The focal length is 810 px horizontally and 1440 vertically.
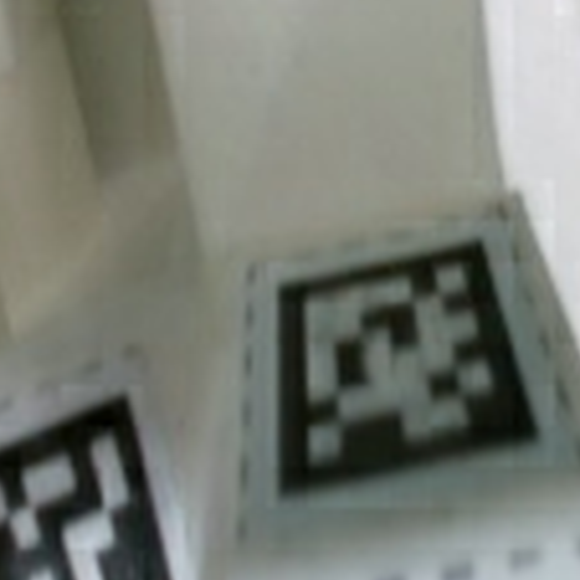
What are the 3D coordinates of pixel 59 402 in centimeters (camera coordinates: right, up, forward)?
(-2.3, -0.6, 8.4)

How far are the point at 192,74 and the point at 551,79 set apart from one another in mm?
86

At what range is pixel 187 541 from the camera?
0.289 feet

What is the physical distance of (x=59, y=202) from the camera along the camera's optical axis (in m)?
0.160

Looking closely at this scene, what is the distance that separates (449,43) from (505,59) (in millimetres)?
71

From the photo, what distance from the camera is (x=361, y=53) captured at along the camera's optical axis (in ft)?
0.244

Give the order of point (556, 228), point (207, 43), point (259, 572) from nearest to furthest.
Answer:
1. point (259, 572)
2. point (207, 43)
3. point (556, 228)

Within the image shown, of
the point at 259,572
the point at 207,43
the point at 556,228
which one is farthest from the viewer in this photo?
the point at 556,228

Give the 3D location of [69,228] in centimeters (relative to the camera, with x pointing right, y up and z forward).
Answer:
(-4.3, 0.7, 16.3)

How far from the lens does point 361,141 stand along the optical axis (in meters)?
0.077

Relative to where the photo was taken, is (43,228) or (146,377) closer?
(146,377)

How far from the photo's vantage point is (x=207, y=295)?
0.082 metres

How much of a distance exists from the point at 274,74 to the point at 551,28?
0.263ft

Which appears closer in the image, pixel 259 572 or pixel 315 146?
pixel 259 572

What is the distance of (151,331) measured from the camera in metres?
0.083

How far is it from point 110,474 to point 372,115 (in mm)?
35

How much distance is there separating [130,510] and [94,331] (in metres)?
0.011

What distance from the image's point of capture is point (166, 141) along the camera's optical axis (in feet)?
0.567

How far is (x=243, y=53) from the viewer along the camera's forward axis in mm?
75

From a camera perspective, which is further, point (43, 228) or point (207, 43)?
point (43, 228)

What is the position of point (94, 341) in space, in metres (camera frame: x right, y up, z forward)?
(-0.020, -0.003, 0.085)

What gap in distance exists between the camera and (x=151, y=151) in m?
0.173
